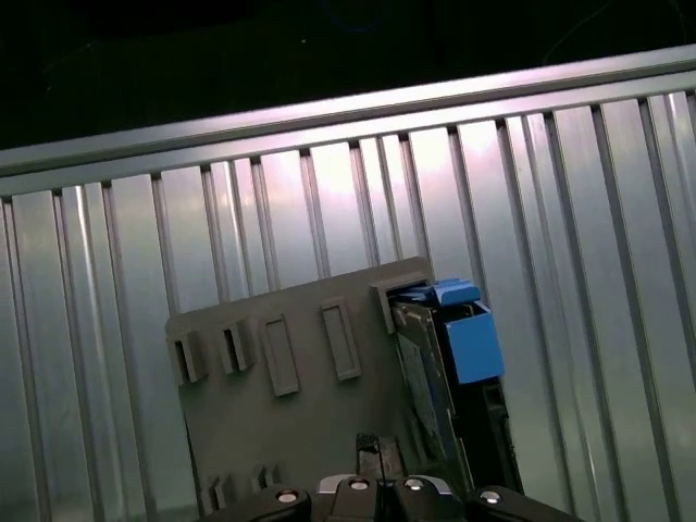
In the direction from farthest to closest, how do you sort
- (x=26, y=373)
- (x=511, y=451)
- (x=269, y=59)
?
(x=269, y=59), (x=26, y=373), (x=511, y=451)

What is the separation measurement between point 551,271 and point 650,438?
0.152 meters

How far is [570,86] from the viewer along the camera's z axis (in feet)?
1.144

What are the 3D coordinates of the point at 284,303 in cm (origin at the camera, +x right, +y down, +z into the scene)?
(-4.9, 2.8, 32.6)

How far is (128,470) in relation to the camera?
0.325 m

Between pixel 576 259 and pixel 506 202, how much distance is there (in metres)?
0.072

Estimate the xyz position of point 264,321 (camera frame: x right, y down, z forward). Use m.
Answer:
(-0.062, 0.040, 0.317)

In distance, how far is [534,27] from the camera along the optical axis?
1.046 metres

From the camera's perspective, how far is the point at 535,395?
334 millimetres

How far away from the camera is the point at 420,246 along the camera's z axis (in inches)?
13.38

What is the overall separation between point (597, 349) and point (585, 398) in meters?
0.040

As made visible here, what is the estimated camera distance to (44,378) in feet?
1.069

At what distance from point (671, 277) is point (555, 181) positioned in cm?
12.1

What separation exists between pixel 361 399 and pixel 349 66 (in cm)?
89.5

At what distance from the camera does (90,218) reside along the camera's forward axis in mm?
334

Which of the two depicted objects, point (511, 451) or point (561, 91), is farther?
point (561, 91)

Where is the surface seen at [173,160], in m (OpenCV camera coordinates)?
(-0.138, -0.084, 0.338)

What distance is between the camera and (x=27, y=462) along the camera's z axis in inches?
12.71

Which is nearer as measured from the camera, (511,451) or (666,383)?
(511,451)

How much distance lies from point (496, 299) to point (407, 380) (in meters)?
0.096

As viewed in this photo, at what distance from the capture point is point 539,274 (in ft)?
1.112

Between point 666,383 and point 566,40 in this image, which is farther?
point 566,40

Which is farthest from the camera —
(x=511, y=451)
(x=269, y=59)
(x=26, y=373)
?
(x=269, y=59)
